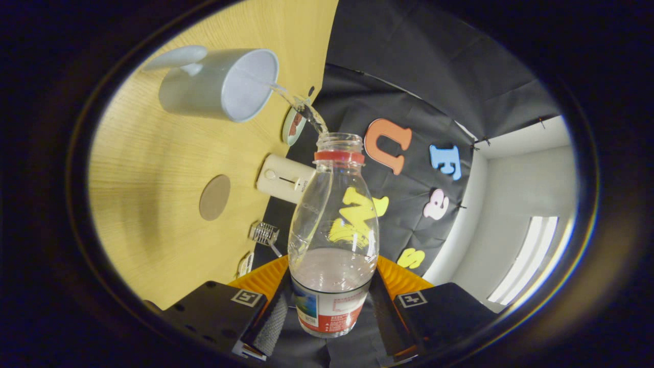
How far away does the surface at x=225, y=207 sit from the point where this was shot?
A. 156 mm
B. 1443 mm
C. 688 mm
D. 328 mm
D
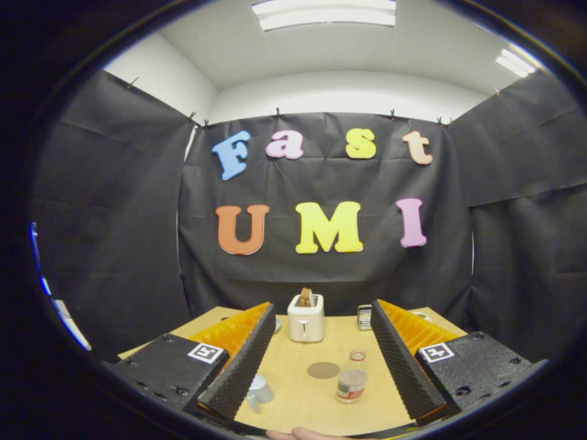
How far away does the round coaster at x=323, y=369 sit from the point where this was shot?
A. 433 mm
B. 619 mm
A
